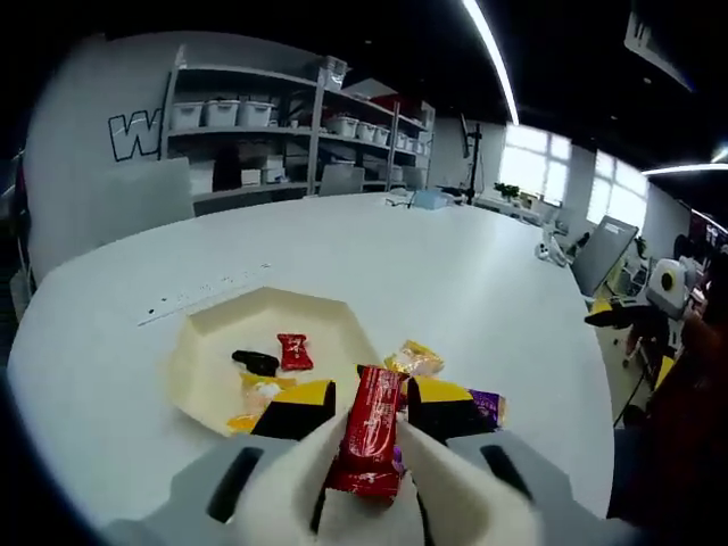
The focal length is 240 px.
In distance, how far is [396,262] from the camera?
1.593 ft

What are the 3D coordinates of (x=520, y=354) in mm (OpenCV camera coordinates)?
(197, 104, 256)

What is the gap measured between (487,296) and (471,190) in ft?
5.82

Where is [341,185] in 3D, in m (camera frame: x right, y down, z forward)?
(-0.287, -0.926, 2.398)

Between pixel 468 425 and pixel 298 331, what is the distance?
0.744ft

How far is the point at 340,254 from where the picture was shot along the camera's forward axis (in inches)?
19.52

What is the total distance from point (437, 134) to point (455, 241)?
17.392 feet

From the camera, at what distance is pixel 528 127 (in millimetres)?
3716

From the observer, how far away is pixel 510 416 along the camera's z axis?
17.4 cm

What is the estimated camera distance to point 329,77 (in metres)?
1.88

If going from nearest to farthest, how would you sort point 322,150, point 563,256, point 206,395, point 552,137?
point 206,395 → point 563,256 → point 322,150 → point 552,137

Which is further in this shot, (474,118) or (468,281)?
(474,118)

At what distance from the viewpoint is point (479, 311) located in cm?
34.5

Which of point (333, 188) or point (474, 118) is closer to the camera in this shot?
point (333, 188)

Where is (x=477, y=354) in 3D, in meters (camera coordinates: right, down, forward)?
(0.130, 0.096, 0.258)

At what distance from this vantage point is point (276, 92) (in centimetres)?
192.8

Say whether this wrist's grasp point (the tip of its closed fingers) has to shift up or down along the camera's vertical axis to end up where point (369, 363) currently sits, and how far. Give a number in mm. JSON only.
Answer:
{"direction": "down", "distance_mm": 31}

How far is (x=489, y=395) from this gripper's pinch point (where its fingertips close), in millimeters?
145

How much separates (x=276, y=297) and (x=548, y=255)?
2.638 ft

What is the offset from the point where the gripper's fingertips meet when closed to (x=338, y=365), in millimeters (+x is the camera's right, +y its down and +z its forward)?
(-27, 38, 97)

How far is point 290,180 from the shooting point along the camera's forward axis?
2.43 meters

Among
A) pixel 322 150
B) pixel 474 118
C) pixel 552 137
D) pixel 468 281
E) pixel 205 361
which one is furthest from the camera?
pixel 474 118

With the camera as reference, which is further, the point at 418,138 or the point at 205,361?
the point at 418,138

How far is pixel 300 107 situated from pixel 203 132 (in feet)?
4.82

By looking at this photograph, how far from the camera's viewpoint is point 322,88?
185.3cm

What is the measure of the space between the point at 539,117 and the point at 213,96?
5644 mm

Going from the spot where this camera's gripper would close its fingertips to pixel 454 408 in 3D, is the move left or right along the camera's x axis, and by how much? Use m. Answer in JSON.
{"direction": "right", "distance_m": 0.033}
